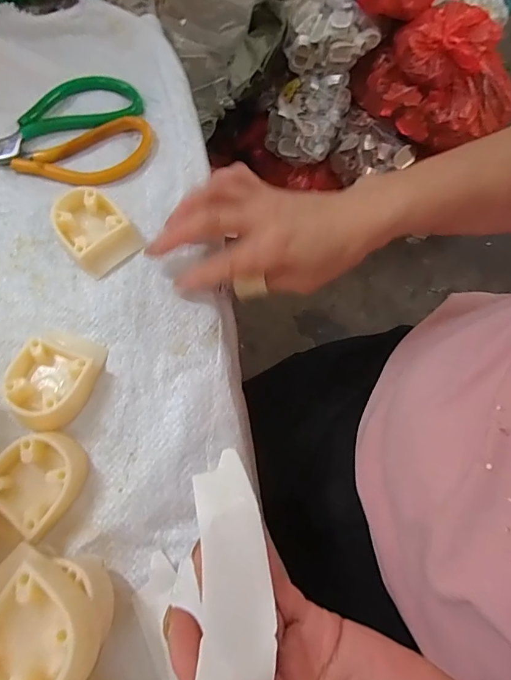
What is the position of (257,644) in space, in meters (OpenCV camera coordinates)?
(0.000, 0.120, 0.180)

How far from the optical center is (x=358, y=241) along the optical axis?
28.5cm

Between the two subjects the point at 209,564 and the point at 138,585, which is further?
the point at 138,585

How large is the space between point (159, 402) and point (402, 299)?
3.130 feet

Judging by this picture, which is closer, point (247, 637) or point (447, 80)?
point (247, 637)

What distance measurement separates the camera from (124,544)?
0.823 ft

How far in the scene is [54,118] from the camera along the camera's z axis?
32.4 cm

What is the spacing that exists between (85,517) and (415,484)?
0.639 feet

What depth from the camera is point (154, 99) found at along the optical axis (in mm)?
349

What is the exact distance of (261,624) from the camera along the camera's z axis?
7.24 inches

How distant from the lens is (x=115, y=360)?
11.09 inches

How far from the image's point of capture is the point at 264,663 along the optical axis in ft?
0.586

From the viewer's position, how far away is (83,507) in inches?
9.98

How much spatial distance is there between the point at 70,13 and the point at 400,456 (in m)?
0.446

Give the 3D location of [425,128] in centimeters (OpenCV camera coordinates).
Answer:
(37.8, -47.9, 97.3)

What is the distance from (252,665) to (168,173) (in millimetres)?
305

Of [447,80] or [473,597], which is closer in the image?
[473,597]

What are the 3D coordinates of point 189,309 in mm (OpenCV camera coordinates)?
(-47, -22, 296)

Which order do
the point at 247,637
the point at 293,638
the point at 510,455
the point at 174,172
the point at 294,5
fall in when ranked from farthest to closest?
the point at 294,5
the point at 174,172
the point at 510,455
the point at 293,638
the point at 247,637

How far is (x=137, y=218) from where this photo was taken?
313 mm

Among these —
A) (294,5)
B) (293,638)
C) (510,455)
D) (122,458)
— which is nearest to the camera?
(293,638)

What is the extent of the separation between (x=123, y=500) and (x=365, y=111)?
3.468 feet

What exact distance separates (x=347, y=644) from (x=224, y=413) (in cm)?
13.1
